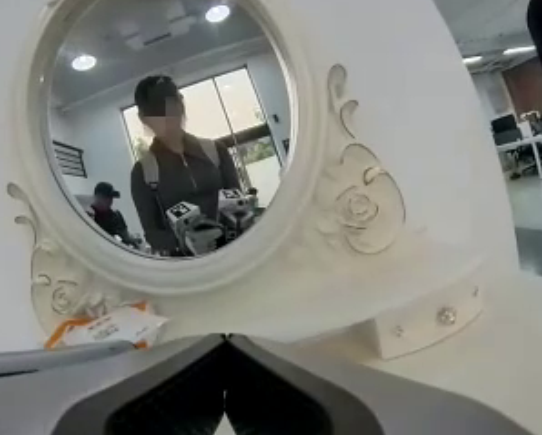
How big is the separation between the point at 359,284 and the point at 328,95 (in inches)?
11.18

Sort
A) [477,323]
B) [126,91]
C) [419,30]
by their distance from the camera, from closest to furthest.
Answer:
[477,323] → [126,91] → [419,30]

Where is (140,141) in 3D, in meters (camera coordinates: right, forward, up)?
(-0.220, 0.427, 0.131)

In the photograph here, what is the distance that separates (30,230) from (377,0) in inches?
30.83

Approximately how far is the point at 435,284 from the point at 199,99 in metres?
0.44

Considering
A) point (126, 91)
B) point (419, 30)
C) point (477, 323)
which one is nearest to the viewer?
point (477, 323)

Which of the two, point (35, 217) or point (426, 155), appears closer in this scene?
point (35, 217)

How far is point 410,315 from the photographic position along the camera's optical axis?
32.0cm

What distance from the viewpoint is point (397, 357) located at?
32.9 centimetres

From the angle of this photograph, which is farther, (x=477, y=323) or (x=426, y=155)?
(x=426, y=155)

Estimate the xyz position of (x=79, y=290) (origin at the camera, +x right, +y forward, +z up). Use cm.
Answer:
(-31.0, 37.9, -12.3)

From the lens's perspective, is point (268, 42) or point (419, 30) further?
point (419, 30)

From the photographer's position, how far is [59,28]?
36.1 cm

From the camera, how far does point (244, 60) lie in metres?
0.43

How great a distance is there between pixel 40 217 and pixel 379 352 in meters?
0.55

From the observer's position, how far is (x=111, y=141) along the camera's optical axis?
419 mm

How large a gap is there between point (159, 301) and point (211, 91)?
14.09 inches

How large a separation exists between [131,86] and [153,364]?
49.1 cm

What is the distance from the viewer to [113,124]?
41.8cm

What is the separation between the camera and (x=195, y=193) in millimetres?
436

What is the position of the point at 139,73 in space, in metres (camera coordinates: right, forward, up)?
(-0.230, 0.420, 0.258)

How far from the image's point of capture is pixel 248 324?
36.1cm

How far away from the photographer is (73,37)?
38.6 cm
